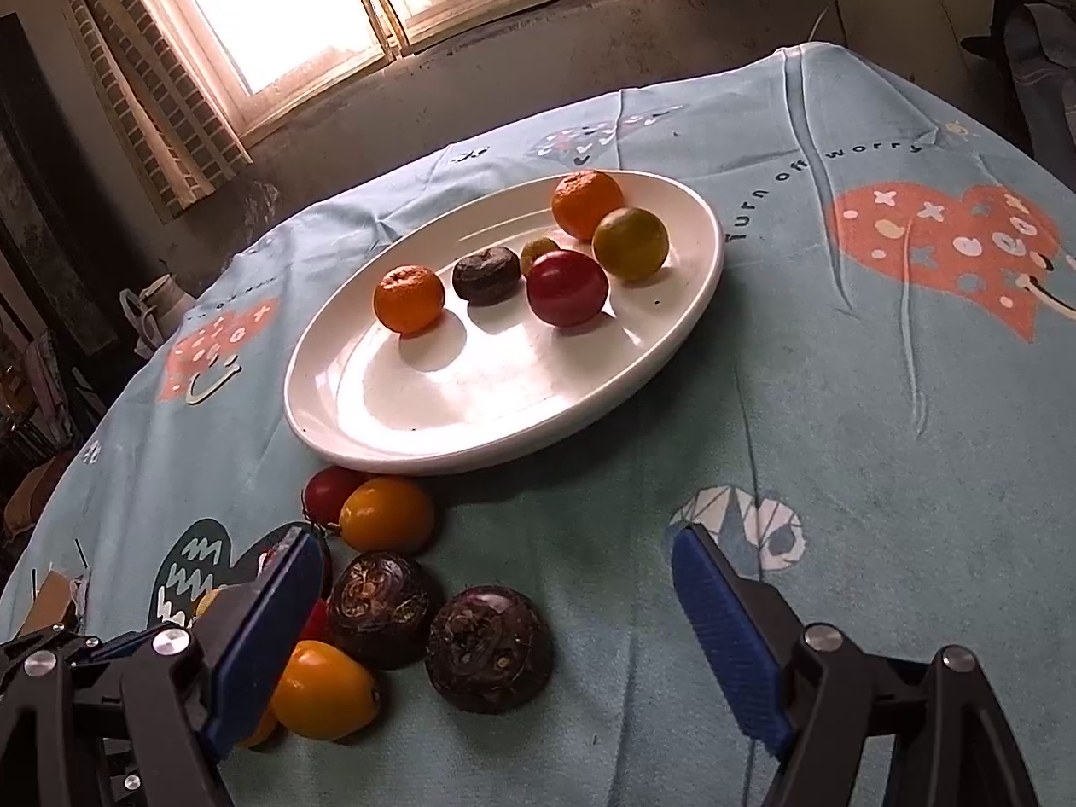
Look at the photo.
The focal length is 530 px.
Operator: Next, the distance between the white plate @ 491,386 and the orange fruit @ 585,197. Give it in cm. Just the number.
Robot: 13.4
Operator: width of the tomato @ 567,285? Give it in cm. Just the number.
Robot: 3.9
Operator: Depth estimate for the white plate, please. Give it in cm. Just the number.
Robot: 25.6
